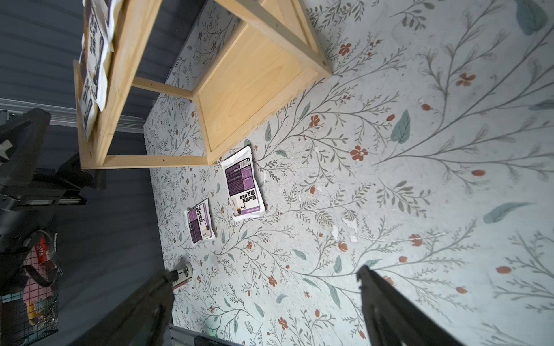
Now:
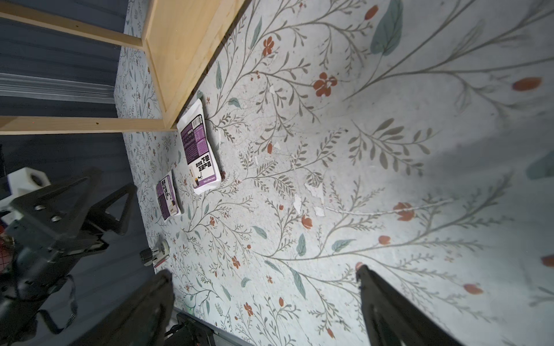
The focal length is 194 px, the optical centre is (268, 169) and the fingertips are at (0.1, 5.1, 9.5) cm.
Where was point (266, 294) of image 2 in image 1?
[302, 307]
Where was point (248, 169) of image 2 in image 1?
[291, 204]
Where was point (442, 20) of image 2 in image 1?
[432, 131]
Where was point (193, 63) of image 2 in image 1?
[247, 123]
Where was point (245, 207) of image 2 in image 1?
[286, 233]
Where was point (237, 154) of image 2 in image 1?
[281, 191]
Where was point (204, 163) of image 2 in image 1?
[249, 196]
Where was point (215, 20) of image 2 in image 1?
[271, 103]
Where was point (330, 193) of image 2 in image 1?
[362, 225]
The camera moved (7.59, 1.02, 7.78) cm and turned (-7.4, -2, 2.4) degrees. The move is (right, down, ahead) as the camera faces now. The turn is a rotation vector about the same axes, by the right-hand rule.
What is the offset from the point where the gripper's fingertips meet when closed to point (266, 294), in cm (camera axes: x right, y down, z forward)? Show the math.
Match in image 1: (302, 307)
Lens distortion: small
Corrected for the turn = (302, 307) rotated by (7.4, 2, -2.4) degrees = (311, 272)
Parallax in x = 311 - 266 = 45 px
Pixels from centre = 311 - 268 = 43 px
Depth = (focal length * move right - pixels from centre * move ahead) / parallax = (194 * 7.59 - 43 * 7.78) / 45 = (1472.46 - 334.54) / 45 = 1137.92 / 45 = 25.3 cm
Right of the camera ~ -0.3 cm
Down from the camera ~ 15.2 cm
Offset = (right, down, depth) - fingertips = (-0.3, 15.2, 25.3) - (0.1, 5.1, 9.5) = (-0.4, 10.1, 15.8) cm
Between the fingers? no
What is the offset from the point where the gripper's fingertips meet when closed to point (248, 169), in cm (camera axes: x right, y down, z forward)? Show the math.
Match in image 1: (291, 204)
Lens distortion: small
Corrected for the turn = (291, 204) rotated by (7.4, 2, -2.4) degrees = (298, 178)
Parallax in x = 298 - 248 = 50 px
Pixels from centre = 298 - 268 = 30 px
Depth = (focal length * move right - pixels from centre * move ahead) / parallax = (194 * 7.59 - 30 * 7.78) / 50 = (1472.46 - 233.4) / 50 = 1239.06 / 50 = 24.8 cm
Right of the camera = (x - centre x) * depth / focal length = (248 - 268) * 24.8 / 194 = -2.6 cm
Down from the camera = (y - centre y) * depth / focal length = (169 - 169) * 24.8 / 194 = 0.0 cm
Offset = (right, down, depth) - fingertips = (-2.6, 0.0, 24.8) - (0.1, 5.1, 9.5) = (-2.7, -5.1, 15.3) cm
Between the fingers? no
